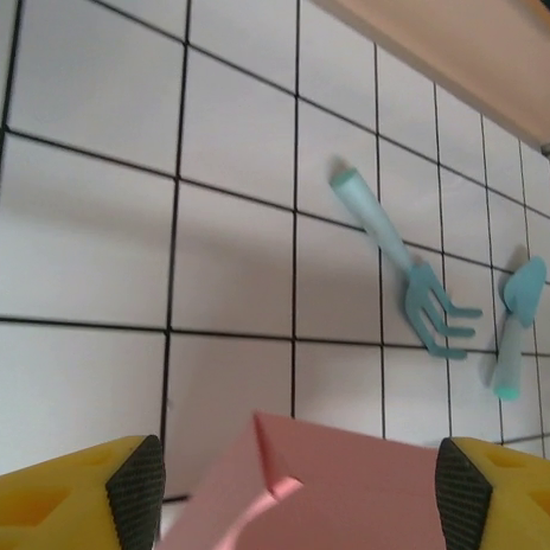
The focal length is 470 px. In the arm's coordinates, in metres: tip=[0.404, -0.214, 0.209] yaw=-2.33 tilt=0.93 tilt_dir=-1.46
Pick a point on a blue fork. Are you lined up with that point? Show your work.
Blue fork: pixel (419, 286)
Where the gripper would land if lowered vertically: (45, 411)
Gap right in the picture ≈ 0.308 m
Gap up in the picture ≈ 0.105 m
Picture right, in the arm's axes = (cos(yaw), sin(yaw)) = (cos(-2.33), sin(-2.33)) = (-0.688, -0.725)
Picture up, in the arm's axes = (-sin(yaw), cos(yaw)) = (0.725, -0.688)
Move = gap right × picture right + gap up × picture up = 0.308 × (-0.688, -0.725) + 0.105 × (0.725, -0.688) = (-0.136, -0.296) m
Target = tip + move = (0.404, -0.214) + (-0.136, -0.296) = (0.268, -0.510) m
Length of the move = √((-0.136)² + (-0.296)²) = 0.326 m
Lined up (within 0.02 m)? 0.326 ≥ 0.02, so no
